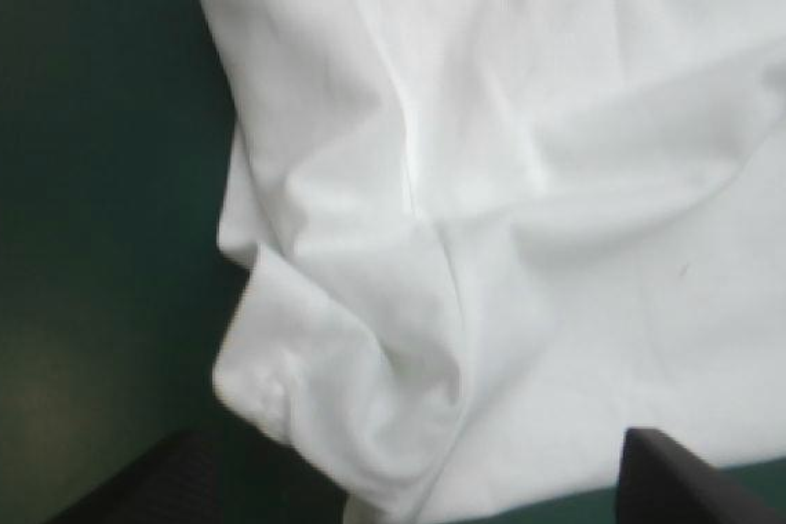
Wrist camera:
| measured fingertip distance to the cloth seen at [534, 228] | 0.124 metres |
